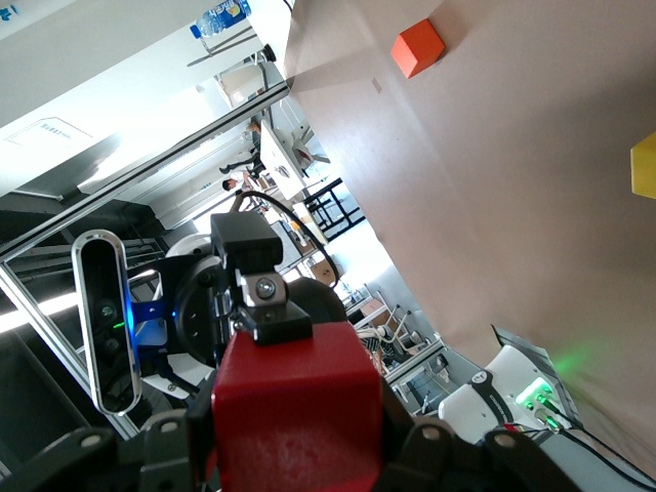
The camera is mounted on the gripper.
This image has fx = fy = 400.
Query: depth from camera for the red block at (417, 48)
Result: Estimated at 554 mm.
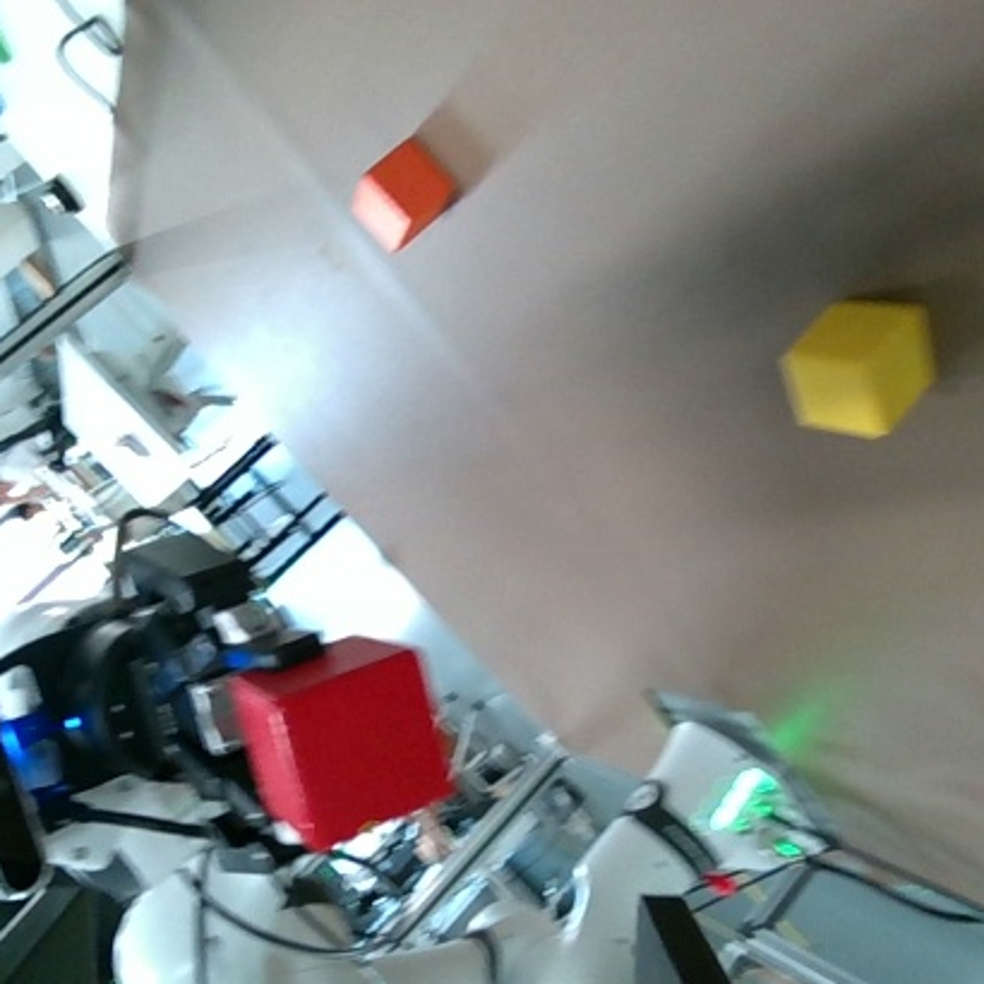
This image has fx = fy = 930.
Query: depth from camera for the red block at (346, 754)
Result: Estimated at 322 mm.
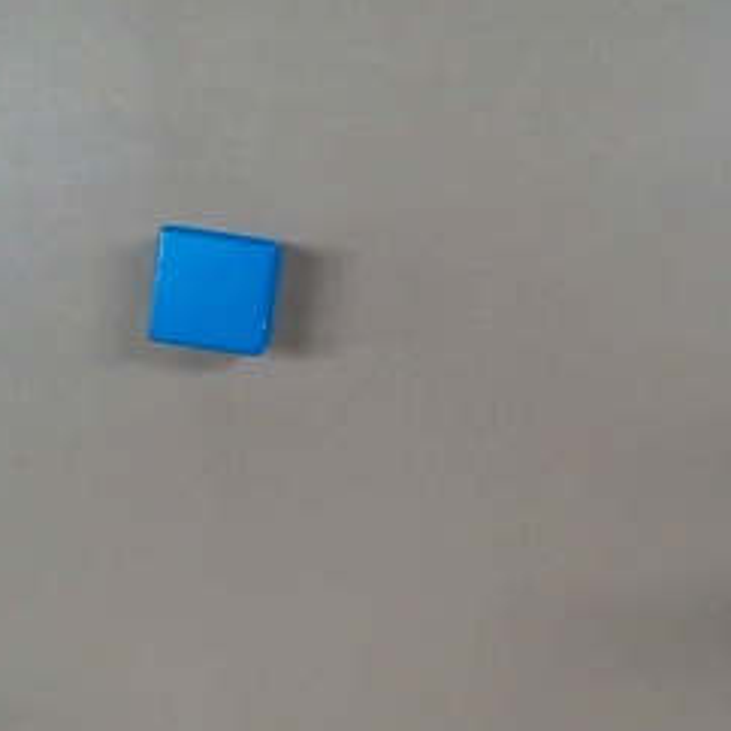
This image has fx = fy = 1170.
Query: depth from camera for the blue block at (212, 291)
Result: Estimated at 498 mm.
